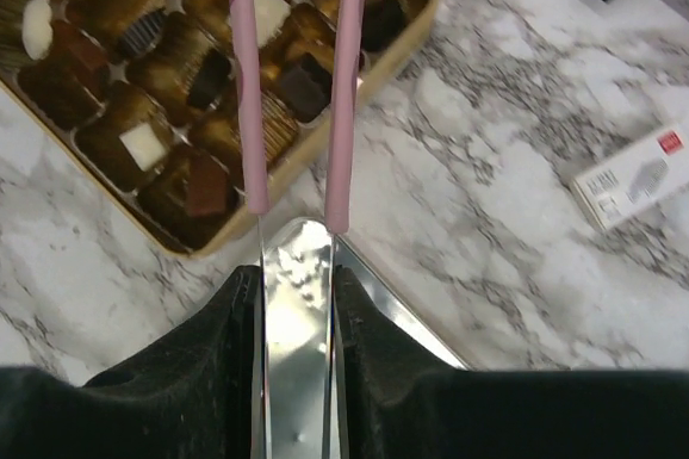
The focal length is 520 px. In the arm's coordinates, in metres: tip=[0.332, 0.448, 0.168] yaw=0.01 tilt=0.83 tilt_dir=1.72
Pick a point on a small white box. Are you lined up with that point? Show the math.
Small white box: pixel (657, 166)
Where the gripper would land, going straight down: (349, 230)
Error right in the picture ≈ 0.152 m
Error up in the picture ≈ 0.033 m
Picture right, in the arm's axes = (cos(yaw), sin(yaw)) = (cos(0.01), sin(0.01)) = (1.000, 0.010)
Picture up, in the arm's axes = (-sin(yaw), cos(yaw)) = (-0.010, 1.000)
Move = error right × picture right + error up × picture up = 0.152 × (1.000, 0.010) + 0.033 × (-0.010, 1.000) = (0.152, 0.035) m
Goal = tip + move = (0.332, 0.448) + (0.152, 0.035) = (0.484, 0.483) m
Length of the move = √(0.152² + 0.035²) = 0.156 m
Lined up (within 0.02 m)? 0.156 ≥ 0.02, so no
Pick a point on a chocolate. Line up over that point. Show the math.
Chocolate: pixel (211, 80)
Where the gripper would land, going straight down: (349, 230)
Error right in the picture ≈ -0.066 m
Error up in the picture ≈ 0.080 m
Picture right, in the arm's axes = (cos(yaw), sin(yaw)) = (cos(0.01), sin(0.01)) = (1.000, 0.010)
Picture up, in the arm's axes = (-sin(yaw), cos(yaw)) = (-0.010, 1.000)
Move = error right × picture right + error up × picture up = -0.066 × (1.000, 0.010) + 0.080 × (-0.010, 1.000) = (-0.067, 0.079) m
Goal = tip + move = (0.332, 0.448) + (-0.067, 0.079) = (0.265, 0.527) m
Length of the move = √((-0.067)² + 0.079²) = 0.104 m
Lined up before moving (within 0.02 m)? 0.104 ≥ 0.02, so no
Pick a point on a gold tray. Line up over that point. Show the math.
Gold tray: pixel (85, 113)
Where the gripper would land, going straight down: (349, 230)
Error right in the picture ≈ -0.132 m
Error up in the picture ≈ 0.064 m
Picture right, in the arm's axes = (cos(yaw), sin(yaw)) = (cos(0.01), sin(0.01)) = (1.000, 0.010)
Picture up, in the arm's axes = (-sin(yaw), cos(yaw)) = (-0.010, 1.000)
Move = error right × picture right + error up × picture up = -0.132 × (1.000, 0.010) + 0.064 × (-0.010, 1.000) = (-0.133, 0.063) m
Goal = tip + move = (0.332, 0.448) + (-0.133, 0.063) = (0.199, 0.511) m
Length of the move = √((-0.133)² + 0.063²) = 0.147 m
Lined up before moving (within 0.02 m)? 0.147 ≥ 0.02, so no
